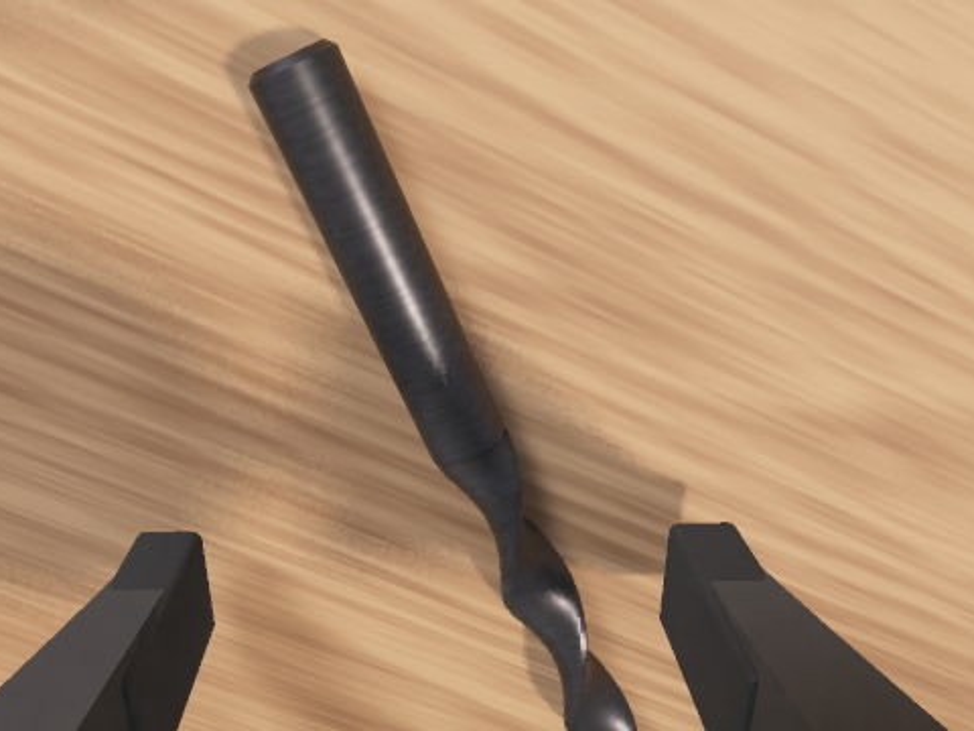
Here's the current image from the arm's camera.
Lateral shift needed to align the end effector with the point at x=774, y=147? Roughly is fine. right: 4cm
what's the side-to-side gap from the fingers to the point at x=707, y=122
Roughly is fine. right: 3cm
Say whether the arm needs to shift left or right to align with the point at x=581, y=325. right
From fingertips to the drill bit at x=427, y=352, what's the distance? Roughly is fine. approximately 4cm
